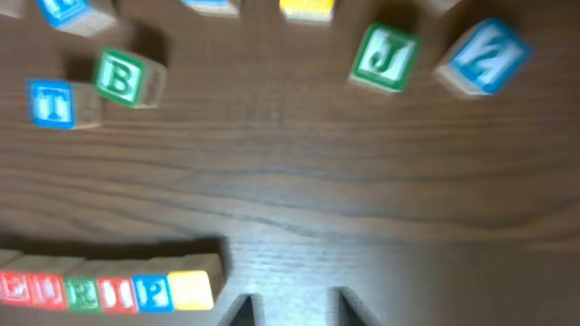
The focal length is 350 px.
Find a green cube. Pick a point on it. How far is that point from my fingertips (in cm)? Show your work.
Where the fingertips would meet: pixel (284, 319), depth ≈ 9.5 cm
Green cube: pixel (389, 47), depth ≈ 19.2 cm
Forward = object depth − fingertip depth = 19.2 − 9.5 = 9.7 cm
Right of the fingertips ≈ 5.8 cm
Down from the fingertips ≈ -11.5 cm
Distance = √(forward² + right² + down²) = √(9.7² + 5.8² + (-11.5)²) = 16.1 cm
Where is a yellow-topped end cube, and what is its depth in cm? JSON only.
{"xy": [189, 282], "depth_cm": 25.2}
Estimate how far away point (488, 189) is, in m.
0.23
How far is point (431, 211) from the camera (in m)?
0.24
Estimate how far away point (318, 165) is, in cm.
24.7
